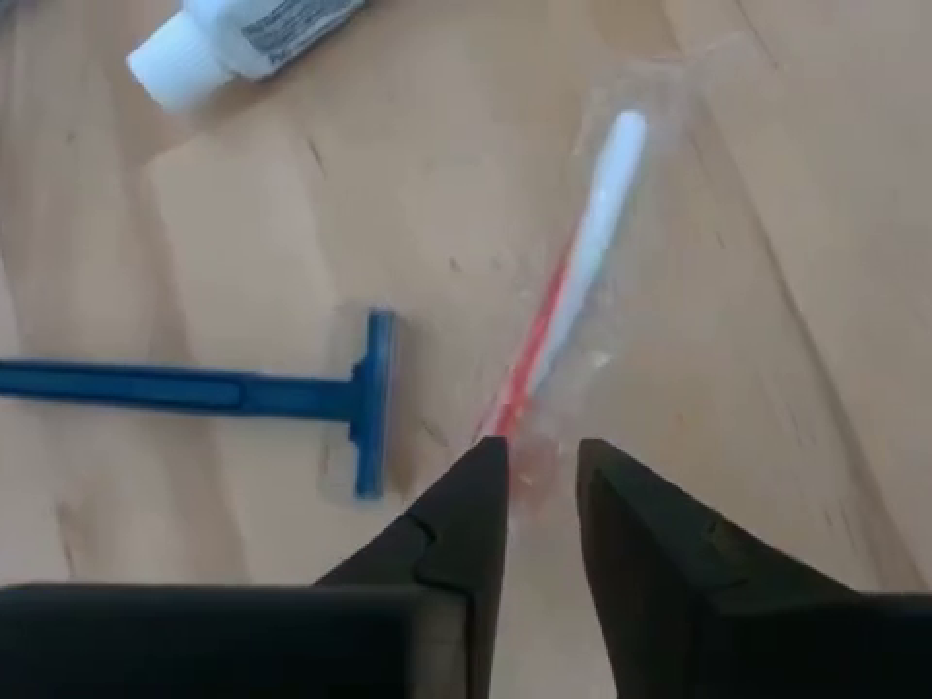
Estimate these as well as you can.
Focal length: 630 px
Does the TCP fall short of the white tube after 8 centimetres along its heading? True or false?
False
Please state the horizontal and vertical adjustment that aligns the gripper's axis with the white tube.
Left by 6.7 centimetres / up by 7.3 centimetres
Is the blue-handled razor at a distance of less than 20 centimetres from the tips of the gripper fingers? True or false?
True
